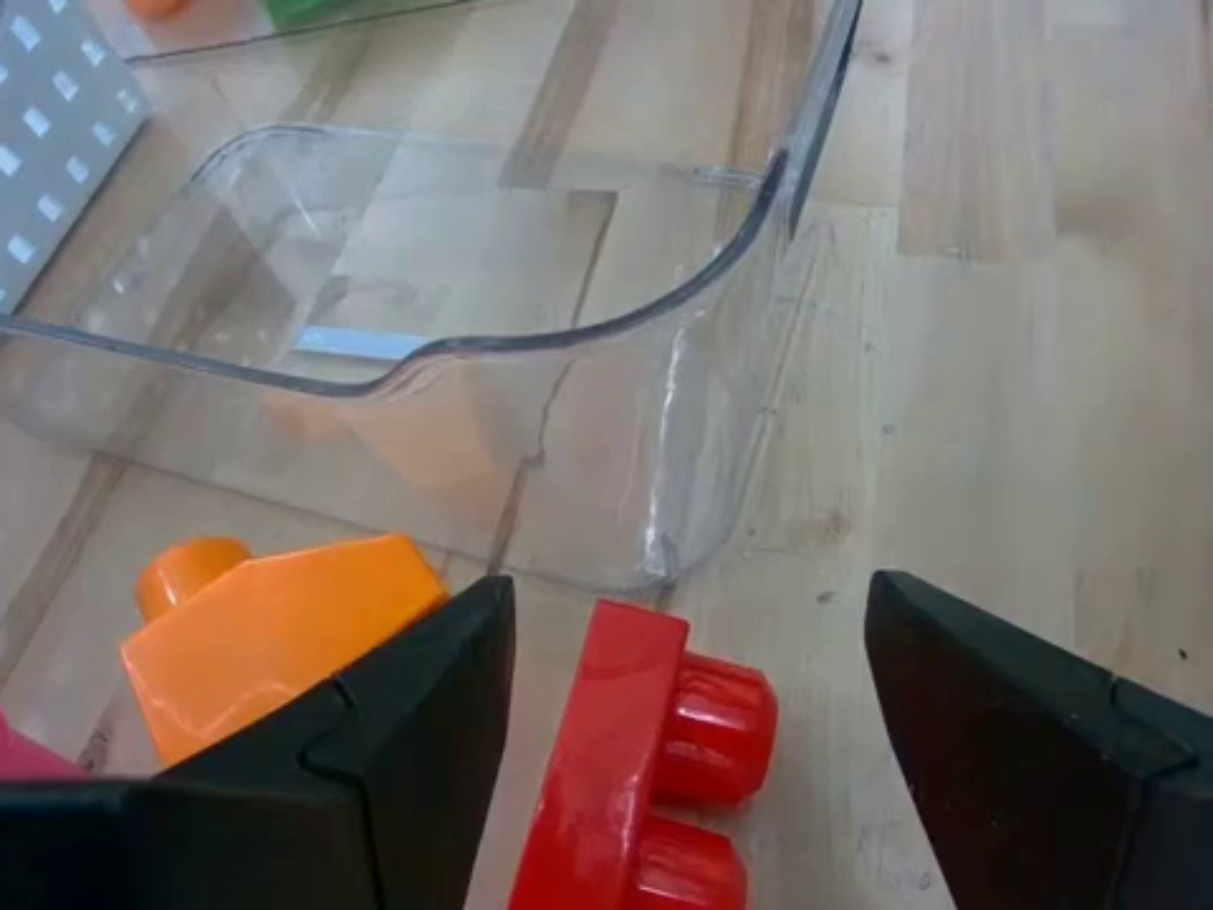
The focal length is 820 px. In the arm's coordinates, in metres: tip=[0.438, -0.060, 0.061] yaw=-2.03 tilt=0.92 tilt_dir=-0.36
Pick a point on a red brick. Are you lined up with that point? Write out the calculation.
Red brick: at (653, 764)
Spot straight below the gripper: (711, 709)
Offset right in the picture ~ -0.010 m
Offset up in the picture ~ -0.011 m
Picture right, in the arm's axes = (cos(yaw), sin(yaw)) = (cos(-2.03), sin(-2.03)) = (-0.443, -0.896)
Picture up, in the arm's axes = (-sin(yaw), cos(yaw)) = (0.896, -0.443)
Move = offset right * picture right + offset up * picture up = -0.010 * (-0.443, -0.896) + (-0.011) * (0.896, -0.443) = (-0.005, 0.014) m
Target = tip + move = (0.438, -0.060) + (-0.005, 0.014) = (0.433, -0.046) m
Distance to move = sqrt((-0.005)**2 + 0.014**2) = 0.015 m
Lined up (within 0.02 m)? 0.015 < 0.02, so yes
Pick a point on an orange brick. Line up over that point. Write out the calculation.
Orange brick: at (281, 630)
Spot straight below the gripper: (711, 709)
Offset right in the picture ~ -0.087 m
Offset up in the picture ~ 0.018 m
Picture right, in the arm's axes = (cos(yaw), sin(yaw)) = (cos(-2.03), sin(-2.03)) = (-0.443, -0.896)
Picture up, in the arm's axes = (-sin(yaw), cos(yaw)) = (0.896, -0.443)
Move = offset right * picture right + offset up * picture up = -0.087 * (-0.443, -0.896) + 0.018 * (0.896, -0.443) = (0.055, 0.070) m
Target = tip + move = (0.438, -0.060) + (0.055, 0.070) = (0.493, 0.010) m
Distance to move = sqrt(0.055**2 + 0.070**2) = 0.089 m
Lined up to begin with (within 0.02 m)? 0.089 >= 0.02, so no
